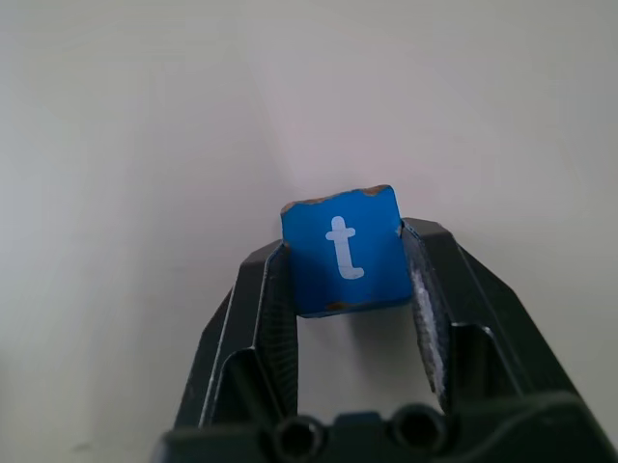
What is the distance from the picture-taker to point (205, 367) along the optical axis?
63 millimetres

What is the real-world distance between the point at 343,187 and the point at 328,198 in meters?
0.01

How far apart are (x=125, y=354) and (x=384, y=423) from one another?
0.245 ft

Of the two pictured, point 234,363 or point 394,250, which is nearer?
point 234,363

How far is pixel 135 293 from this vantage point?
0.364ft

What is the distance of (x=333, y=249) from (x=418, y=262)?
2.5 cm

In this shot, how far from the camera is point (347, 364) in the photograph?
9.9 cm

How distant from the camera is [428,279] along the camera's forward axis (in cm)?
7.3

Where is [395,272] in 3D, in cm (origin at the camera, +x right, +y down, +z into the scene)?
(2.3, 1.0, 9.5)

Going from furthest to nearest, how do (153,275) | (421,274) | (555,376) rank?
(153,275) → (421,274) → (555,376)

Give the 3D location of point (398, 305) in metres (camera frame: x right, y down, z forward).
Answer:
(0.024, 0.019, 0.097)

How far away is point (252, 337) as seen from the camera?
0.212 feet

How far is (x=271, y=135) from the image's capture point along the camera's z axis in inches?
5.02

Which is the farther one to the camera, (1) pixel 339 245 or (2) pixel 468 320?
(1) pixel 339 245

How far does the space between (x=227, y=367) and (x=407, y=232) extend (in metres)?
0.05

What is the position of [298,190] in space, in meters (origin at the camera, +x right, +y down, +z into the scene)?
(-0.001, -0.013, 0.117)

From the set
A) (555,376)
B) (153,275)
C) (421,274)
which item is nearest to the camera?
(555,376)

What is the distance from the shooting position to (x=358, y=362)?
0.327 ft

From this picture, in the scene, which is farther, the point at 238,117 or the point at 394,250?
the point at 238,117

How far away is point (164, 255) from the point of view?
11.3 cm

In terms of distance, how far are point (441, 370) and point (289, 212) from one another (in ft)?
0.18

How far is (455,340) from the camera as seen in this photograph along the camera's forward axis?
6.4 cm

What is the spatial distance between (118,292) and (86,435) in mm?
37
